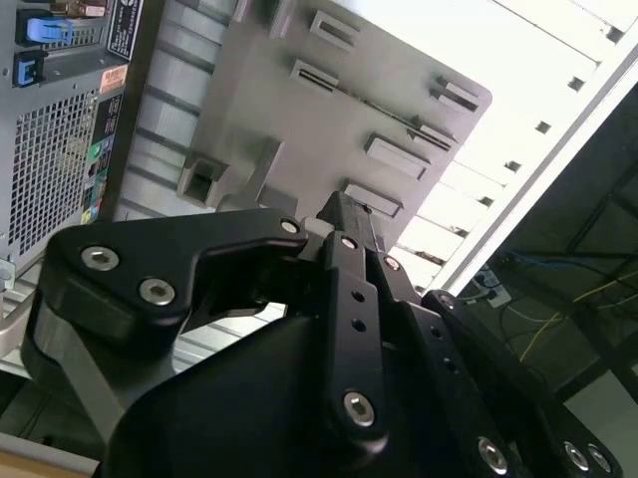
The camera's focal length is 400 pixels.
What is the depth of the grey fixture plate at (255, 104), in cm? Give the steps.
Actual size ≈ 21.4 cm
Opposite edges: (214, 71), (428, 191)
Size in the image = √((428 − 214)² + (191 − 71)²) = 245 px
Depth = focal length × actual size ÷ size in the image = 400 × 21.4 ÷ 245 = 34.9 cm
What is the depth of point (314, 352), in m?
0.081
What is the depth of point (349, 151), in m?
0.349
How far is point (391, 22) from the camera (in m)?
0.304
